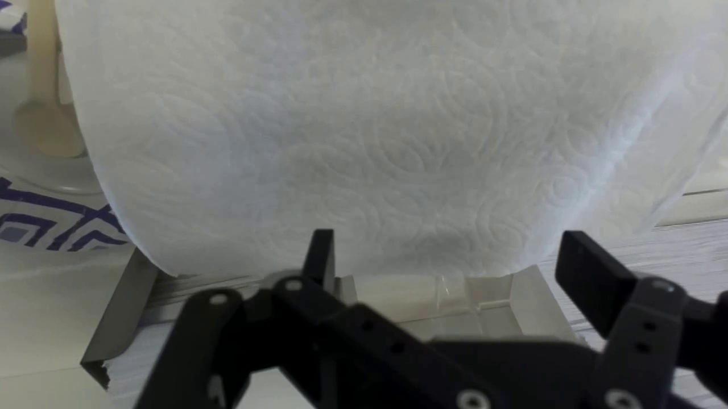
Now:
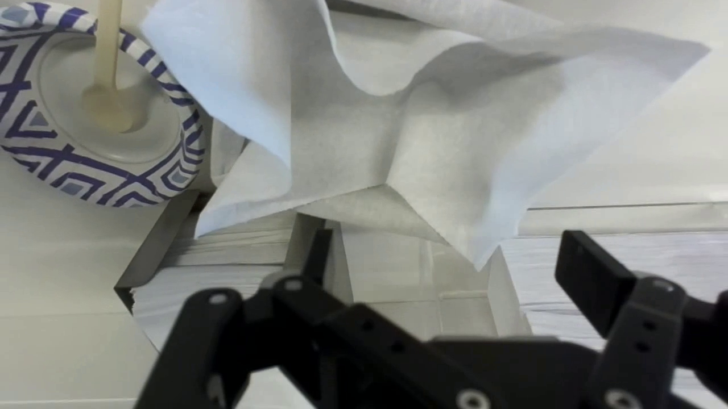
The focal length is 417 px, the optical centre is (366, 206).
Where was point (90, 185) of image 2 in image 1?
[36, 227]
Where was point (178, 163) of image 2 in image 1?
hidden
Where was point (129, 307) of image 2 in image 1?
[104, 386]
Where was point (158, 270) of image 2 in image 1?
[137, 331]
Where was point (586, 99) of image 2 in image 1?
[679, 82]
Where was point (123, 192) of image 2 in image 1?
[81, 233]
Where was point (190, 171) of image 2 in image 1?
hidden
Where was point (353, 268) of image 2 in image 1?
[362, 290]
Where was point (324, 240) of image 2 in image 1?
on the gripper
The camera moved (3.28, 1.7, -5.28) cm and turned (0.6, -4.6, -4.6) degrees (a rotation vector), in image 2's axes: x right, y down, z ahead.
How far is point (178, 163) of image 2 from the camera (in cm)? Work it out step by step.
Same point in image 1: hidden, so can't triangulate
Depth: about 31.3 cm
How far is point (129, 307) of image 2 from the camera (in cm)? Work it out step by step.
Same point in image 1: (104, 386)
Lens distortion: small
Without the rotation = (104, 386) rotated by (-0.6, 4.6, 4.6) degrees = (135, 363)
Shift in y = 363 - 307 = 56 px
Pixels from centre = 363 - 206 = 157 px
Depth = (focal length * move down - pixels from centre * move ahead) / shift = (417 * 1.7 - 157 * (-5.28)) / 56 = (708.9 - (-828.96)) / 56 = 1537.86 / 56 = 27.5 cm
